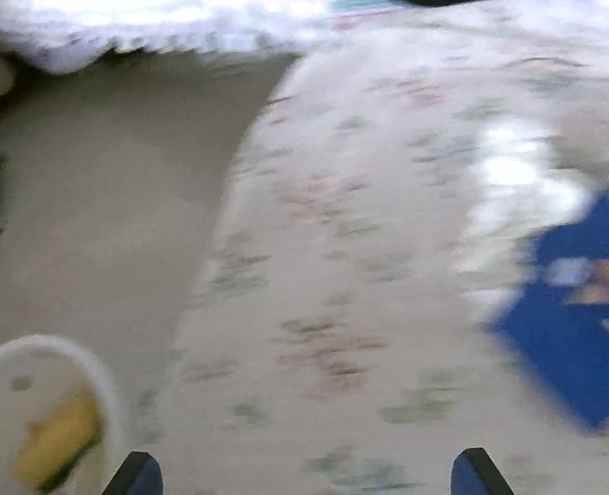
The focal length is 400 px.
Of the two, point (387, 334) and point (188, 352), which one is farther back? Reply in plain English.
Farther: point (188, 352)
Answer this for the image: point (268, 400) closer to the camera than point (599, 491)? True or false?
false
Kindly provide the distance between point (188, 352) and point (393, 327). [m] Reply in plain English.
Approximately 0.116 m.
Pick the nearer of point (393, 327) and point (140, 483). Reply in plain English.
It's point (140, 483).
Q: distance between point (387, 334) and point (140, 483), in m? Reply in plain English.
approx 0.141 m
